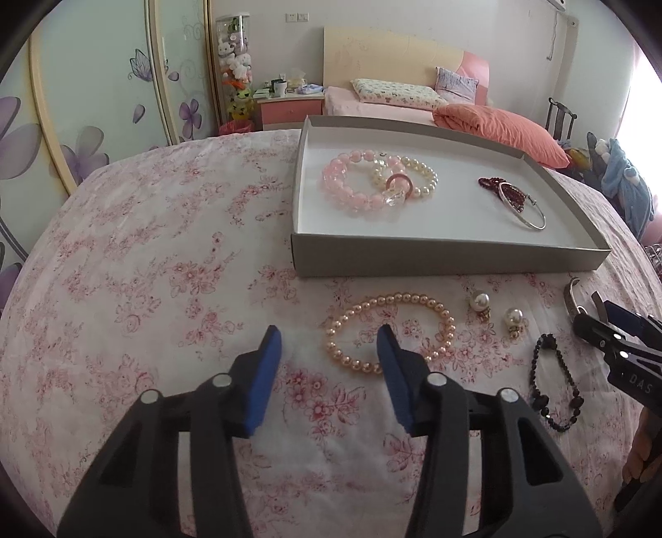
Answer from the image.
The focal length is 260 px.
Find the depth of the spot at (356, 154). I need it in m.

It's 0.229 metres away.

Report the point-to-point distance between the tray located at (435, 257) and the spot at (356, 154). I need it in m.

Around 0.143 metres, point to point.

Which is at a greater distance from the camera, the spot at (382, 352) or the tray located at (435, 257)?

The tray located at (435, 257) is further away.

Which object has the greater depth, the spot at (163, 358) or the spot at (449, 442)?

The spot at (163, 358) is more distant.

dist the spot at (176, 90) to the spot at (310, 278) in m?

Roughly 1.594 metres.

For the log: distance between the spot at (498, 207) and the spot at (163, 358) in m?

It comes to 0.305 metres.

